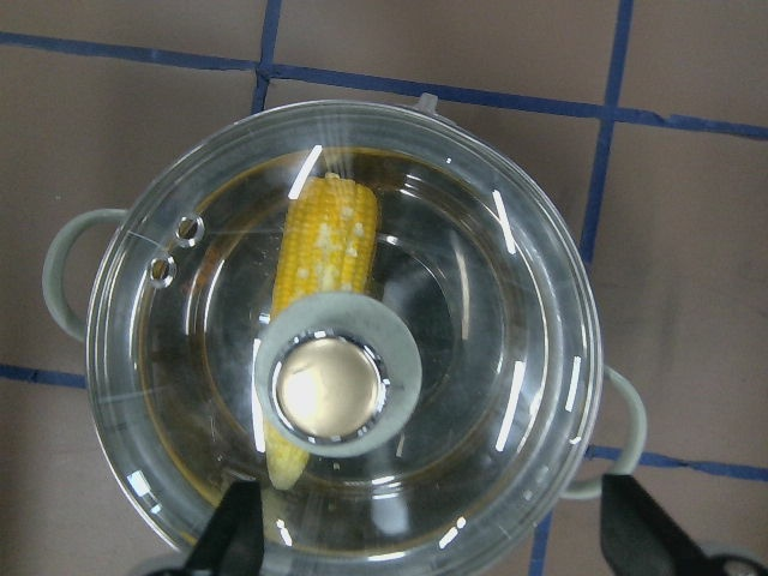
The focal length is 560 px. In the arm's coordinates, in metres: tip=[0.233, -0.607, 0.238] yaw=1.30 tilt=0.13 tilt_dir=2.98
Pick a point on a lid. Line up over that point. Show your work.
Lid: at (425, 447)
Where the gripper would land: (412, 380)
Gap right in the image ~ 0.007 m
Gap up in the image ~ -0.031 m
Image right, in the arm's axes = (cos(yaw), sin(yaw)) = (cos(1.30), sin(1.30)) = (0.267, 0.964)
Image up, in the arm's axes = (-sin(yaw), cos(yaw)) = (-0.964, 0.267)
Move = gap right * image right + gap up * image up = 0.007 * (0.267, 0.964) + (-0.031) * (-0.964, 0.267) = (0.032, -0.002) m
Goal = tip + move = (0.233, -0.607) + (0.032, -0.002) = (0.265, -0.609) m
Length of the move = sqrt(0.032**2 + (-0.002)**2) = 0.032 m
Lined up before moving (within 0.02 m)? 0.032 >= 0.02, so no
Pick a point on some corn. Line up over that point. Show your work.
Corn: at (329, 237)
Where the gripper would land: (412, 380)
Gap right in the image ~ -0.043 m
Gap up in the image ~ 0.091 m
Image right, in the arm's axes = (cos(yaw), sin(yaw)) = (cos(1.30), sin(1.30)) = (0.267, 0.964)
Image up, in the arm's axes = (-sin(yaw), cos(yaw)) = (-0.964, 0.267)
Move = gap right * image right + gap up * image up = -0.043 * (0.267, 0.964) + 0.091 * (-0.964, 0.267) = (-0.099, -0.017) m
Goal = tip + move = (0.233, -0.607) + (-0.099, -0.017) = (0.134, -0.624) m
Length of the move = sqrt((-0.099)**2 + (-0.017)**2) = 0.100 m
Lined up before moving (within 0.02 m)? 0.100 >= 0.02, so no
